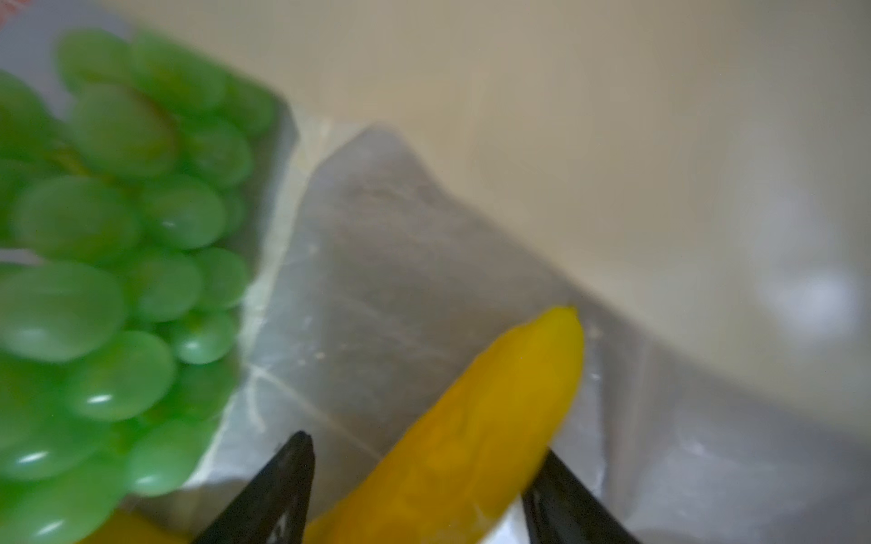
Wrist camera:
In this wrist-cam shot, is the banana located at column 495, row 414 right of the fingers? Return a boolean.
True

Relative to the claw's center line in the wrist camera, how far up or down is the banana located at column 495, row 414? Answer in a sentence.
Seen from the wrist camera, the banana located at column 495, row 414 sits off the gripper axis vertically, at 2.4 centimetres up.

